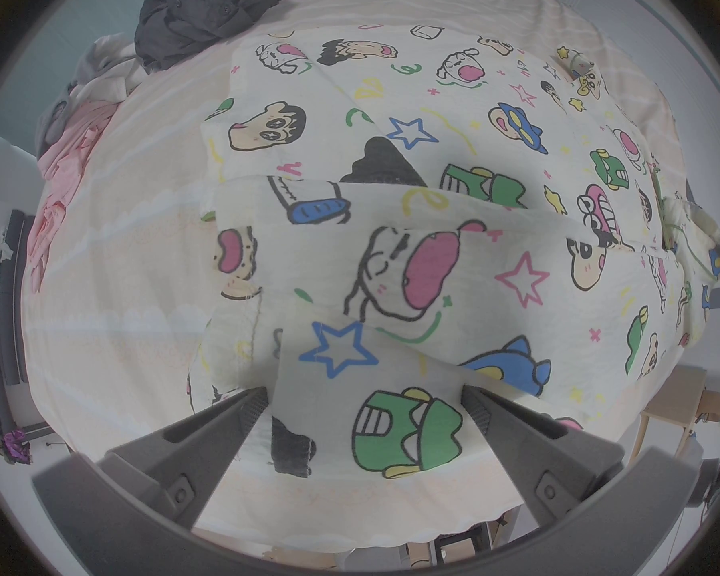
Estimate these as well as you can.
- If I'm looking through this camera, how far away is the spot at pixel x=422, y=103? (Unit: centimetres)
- About 9.9 cm.
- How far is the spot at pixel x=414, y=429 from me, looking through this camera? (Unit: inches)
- It's 2.8 in away.
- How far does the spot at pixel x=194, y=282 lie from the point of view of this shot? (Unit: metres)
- 0.096 m from the camera.
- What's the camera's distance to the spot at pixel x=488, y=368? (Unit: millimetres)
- Maybe 71 mm.
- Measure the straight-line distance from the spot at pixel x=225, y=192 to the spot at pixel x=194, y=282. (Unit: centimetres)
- My estimate is 5.1 cm.
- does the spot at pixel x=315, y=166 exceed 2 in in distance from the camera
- yes
